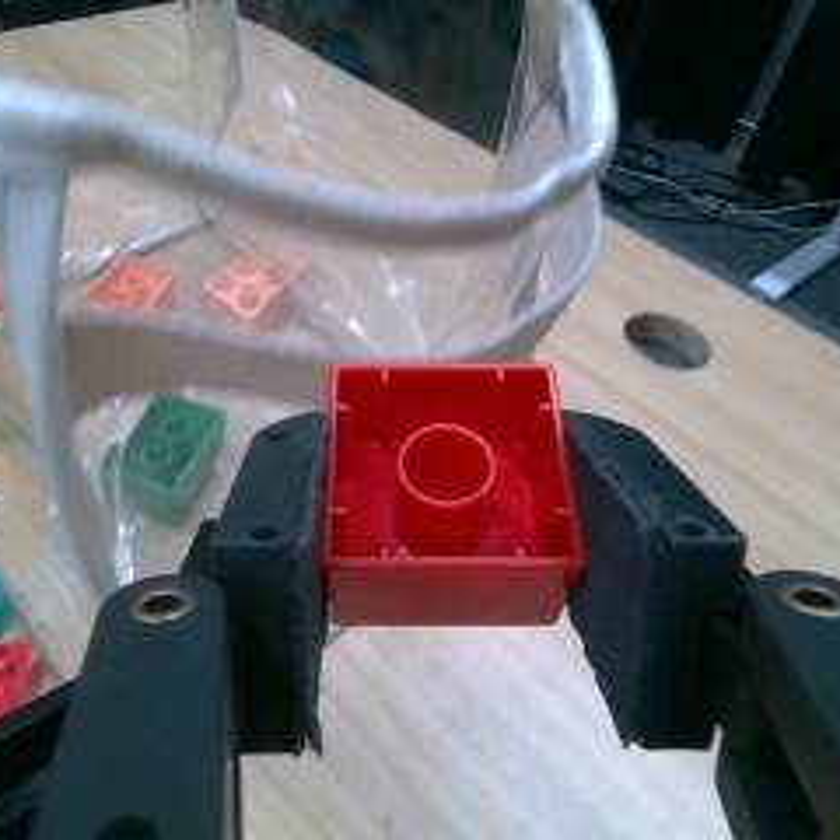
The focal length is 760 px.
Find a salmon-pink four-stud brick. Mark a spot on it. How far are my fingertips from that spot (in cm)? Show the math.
Where the fingertips would meet: at (440, 465), depth: about 11.2 cm
Salmon-pink four-stud brick: at (243, 295), depth: about 36.9 cm
Ahead = object depth - fingertip depth = 36.9 - 11.2 = 25.7 cm
Right of the fingertips: about -7.5 cm
Down from the fingertips: about -6.7 cm
Total distance = sqrt(ahead^2 + right^2 + down^2) = sqrt(25.7^2 + (-7.5)^2 + (-6.7)^2) = 27.6 cm
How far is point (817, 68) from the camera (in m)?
1.740
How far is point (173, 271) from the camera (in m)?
0.376
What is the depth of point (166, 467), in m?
0.302
